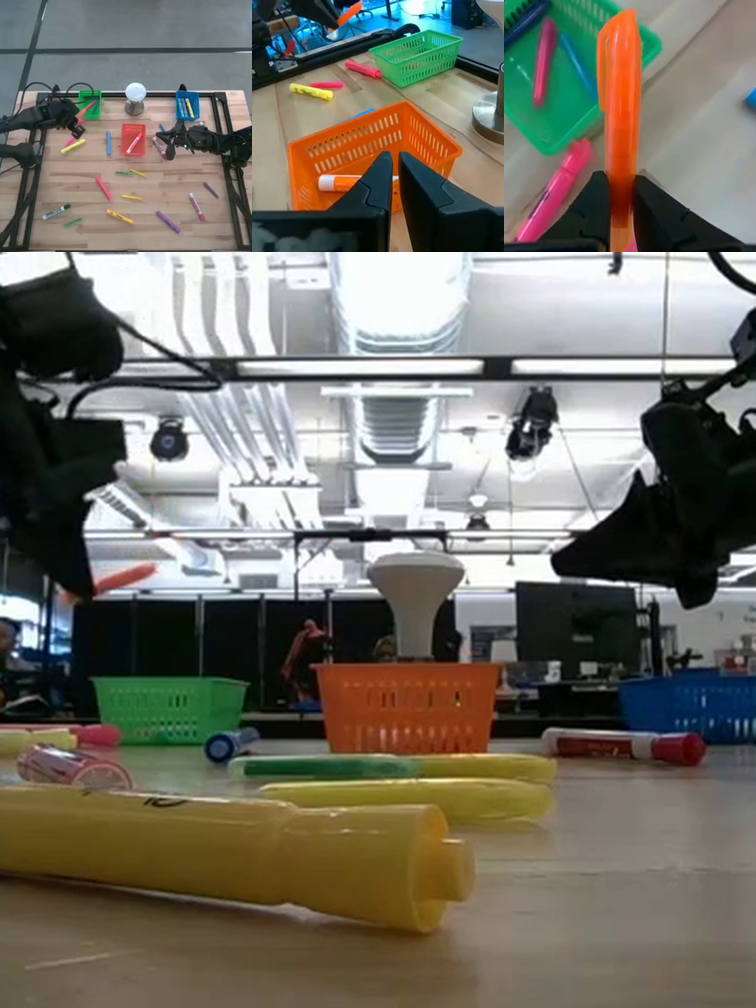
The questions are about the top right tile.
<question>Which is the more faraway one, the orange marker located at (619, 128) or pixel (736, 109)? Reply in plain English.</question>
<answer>Pixel (736, 109) lies farther out.</answer>
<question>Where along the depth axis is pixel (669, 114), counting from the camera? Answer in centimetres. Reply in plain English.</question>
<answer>Close to 23.8 cm.</answer>
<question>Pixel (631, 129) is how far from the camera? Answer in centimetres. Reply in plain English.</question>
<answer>Roughly 9.3 cm.</answer>
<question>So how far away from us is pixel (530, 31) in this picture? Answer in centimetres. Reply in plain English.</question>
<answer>It's about 26.3 cm away.</answer>
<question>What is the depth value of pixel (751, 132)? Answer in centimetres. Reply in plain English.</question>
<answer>Roughly 23.3 cm from the viewpoint.</answer>
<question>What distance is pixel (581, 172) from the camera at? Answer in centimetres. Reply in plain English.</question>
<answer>I'd estimate 22.4 cm.</answer>
